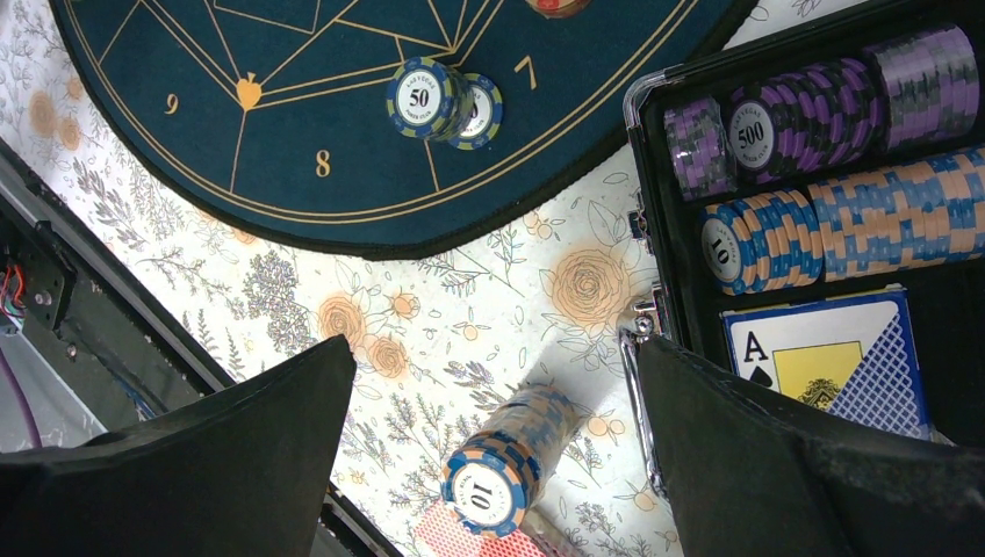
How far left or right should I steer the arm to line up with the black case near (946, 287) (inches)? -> It comes to 7 in right.
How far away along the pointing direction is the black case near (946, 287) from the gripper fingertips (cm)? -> Estimated 4 cm.
